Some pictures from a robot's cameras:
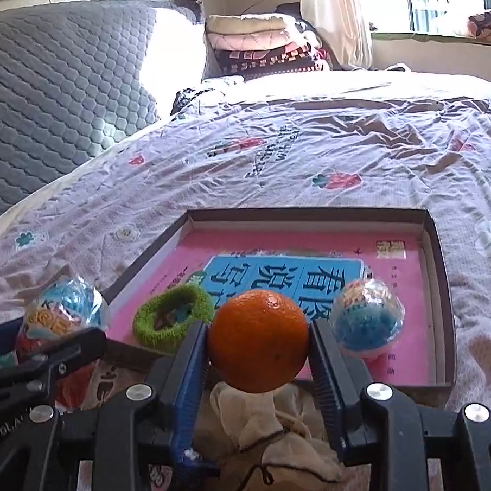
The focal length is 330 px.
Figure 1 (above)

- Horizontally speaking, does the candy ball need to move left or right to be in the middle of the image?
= left
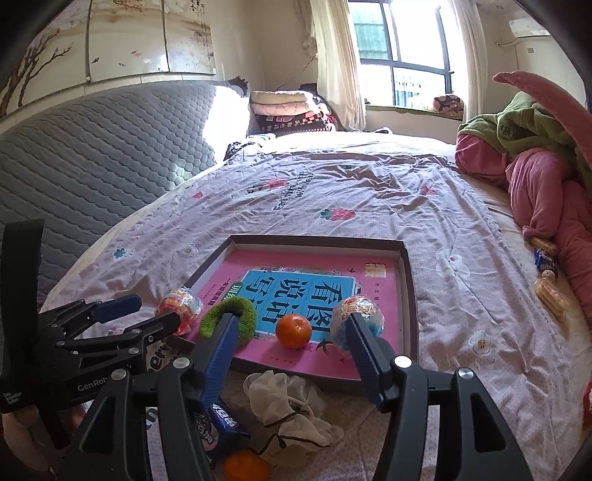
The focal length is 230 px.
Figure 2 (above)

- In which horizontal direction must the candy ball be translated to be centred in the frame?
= right
